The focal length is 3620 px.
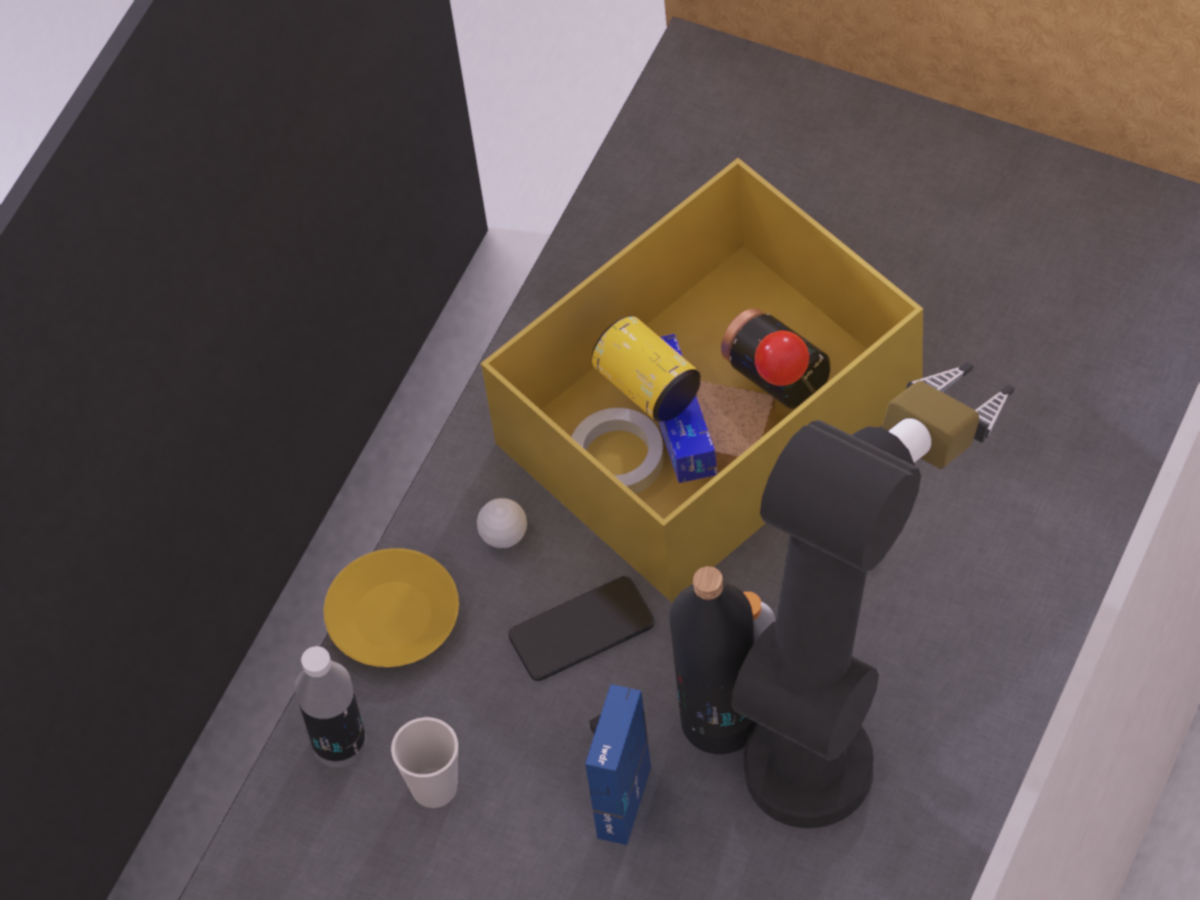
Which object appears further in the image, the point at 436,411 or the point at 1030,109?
the point at 436,411

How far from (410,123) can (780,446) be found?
967mm

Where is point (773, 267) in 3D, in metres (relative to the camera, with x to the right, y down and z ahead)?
(0.206, -0.217, 4.301)

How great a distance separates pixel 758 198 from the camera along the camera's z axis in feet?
13.803

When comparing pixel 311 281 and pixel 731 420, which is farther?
pixel 311 281

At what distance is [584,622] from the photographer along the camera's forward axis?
4068 millimetres

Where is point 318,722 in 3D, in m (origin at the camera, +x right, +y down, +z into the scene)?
(-0.304, 0.294, 3.914)

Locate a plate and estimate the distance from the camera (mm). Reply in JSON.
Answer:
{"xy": [391, 607], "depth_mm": 4101}

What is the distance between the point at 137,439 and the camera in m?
4.281

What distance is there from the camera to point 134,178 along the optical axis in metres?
4.034

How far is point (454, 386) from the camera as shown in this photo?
5058 mm

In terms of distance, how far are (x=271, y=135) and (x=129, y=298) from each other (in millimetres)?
335

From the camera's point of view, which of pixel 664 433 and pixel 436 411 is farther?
pixel 436 411

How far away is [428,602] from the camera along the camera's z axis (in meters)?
4.101

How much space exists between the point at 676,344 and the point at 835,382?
250mm

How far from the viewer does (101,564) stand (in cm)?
430.4

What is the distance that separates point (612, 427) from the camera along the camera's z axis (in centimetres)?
420.0

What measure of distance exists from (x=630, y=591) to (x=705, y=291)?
41.9cm

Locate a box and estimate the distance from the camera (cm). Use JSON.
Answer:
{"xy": [618, 764], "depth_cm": 378.1}
